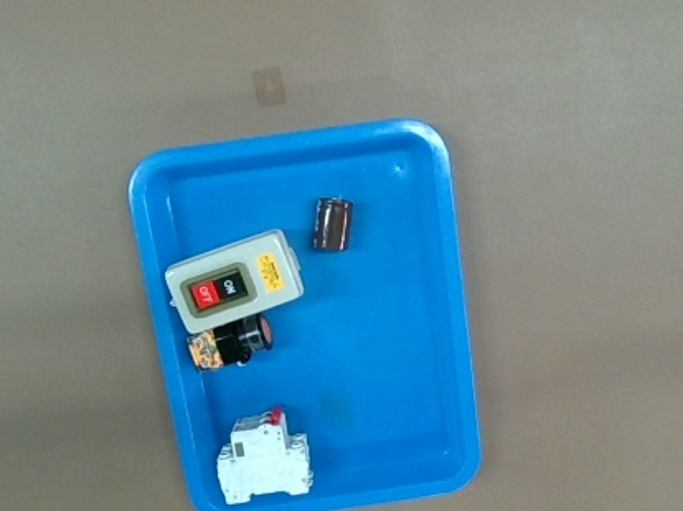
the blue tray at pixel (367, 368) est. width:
10.3 inches
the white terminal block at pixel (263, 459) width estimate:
3.2 inches
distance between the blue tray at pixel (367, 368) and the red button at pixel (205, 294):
6.4 inches
